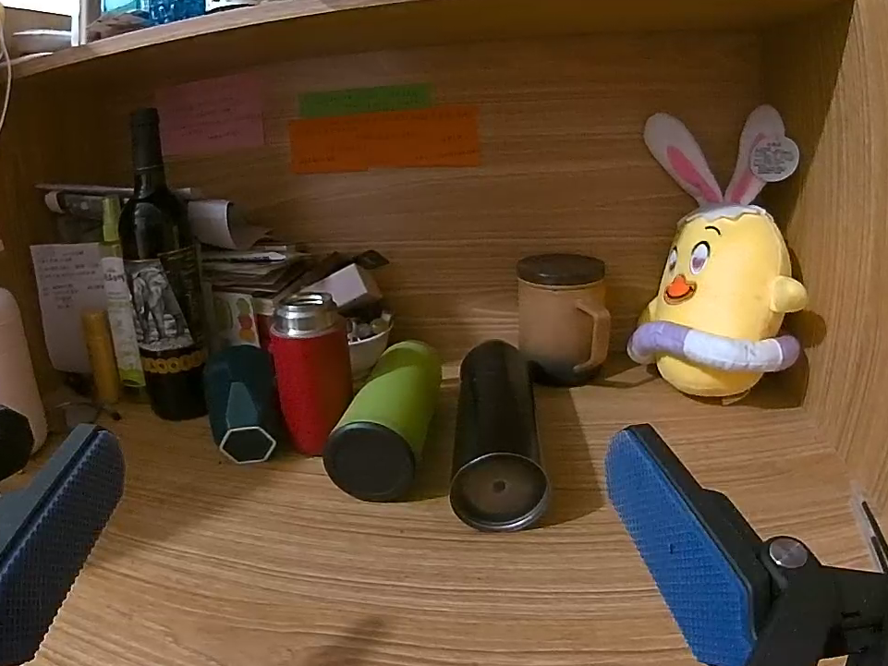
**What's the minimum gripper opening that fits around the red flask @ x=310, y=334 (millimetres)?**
It measures about 60 millimetres.

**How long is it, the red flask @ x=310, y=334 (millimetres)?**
It measures roughly 130 millimetres.

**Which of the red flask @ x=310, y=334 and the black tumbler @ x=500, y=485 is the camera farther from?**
The red flask is more distant.

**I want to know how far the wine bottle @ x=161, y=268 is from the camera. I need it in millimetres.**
It's roughly 489 millimetres from the lens.

